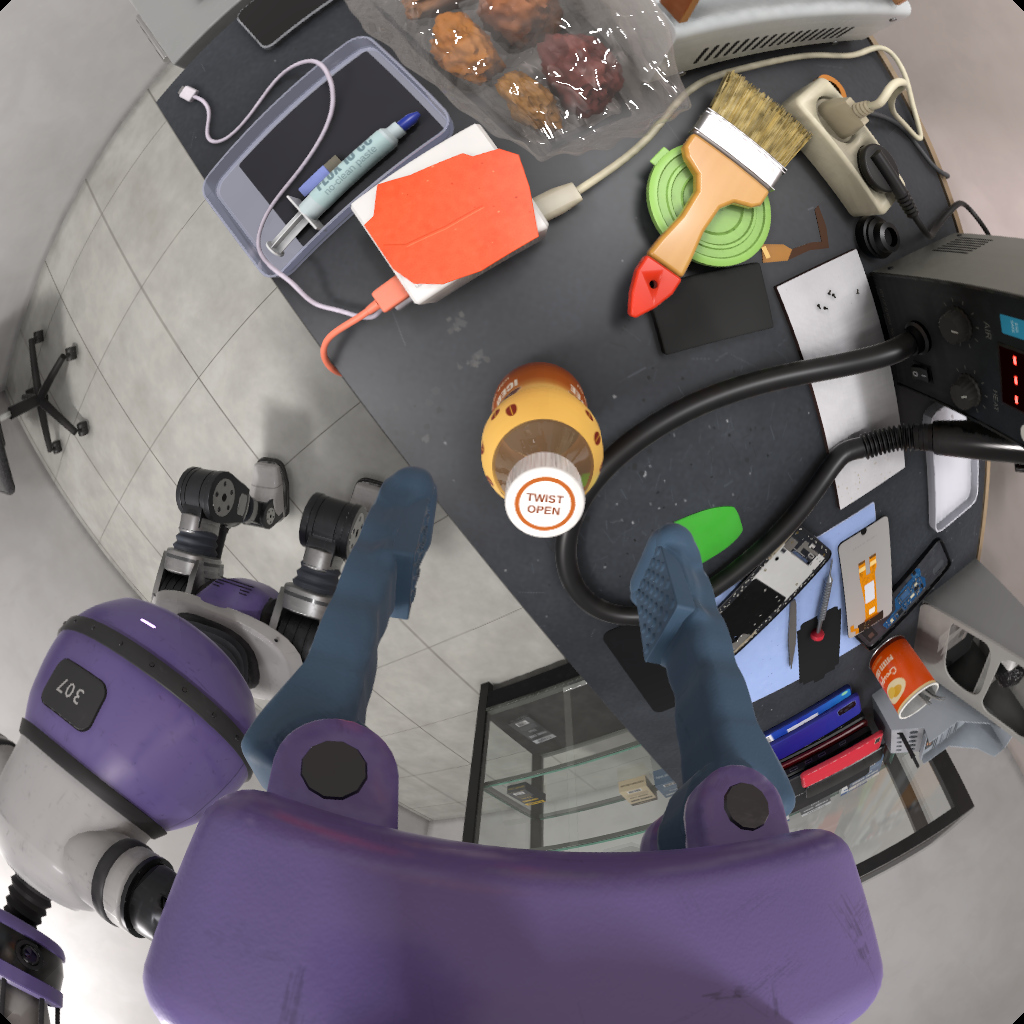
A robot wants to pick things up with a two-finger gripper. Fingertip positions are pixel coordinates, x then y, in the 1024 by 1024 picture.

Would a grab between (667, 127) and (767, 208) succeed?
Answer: Yes

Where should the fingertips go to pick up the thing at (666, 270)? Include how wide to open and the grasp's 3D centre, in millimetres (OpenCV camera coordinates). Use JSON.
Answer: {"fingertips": [[672, 127], [748, 218]], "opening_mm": 81, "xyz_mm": [133, -226, 202]}

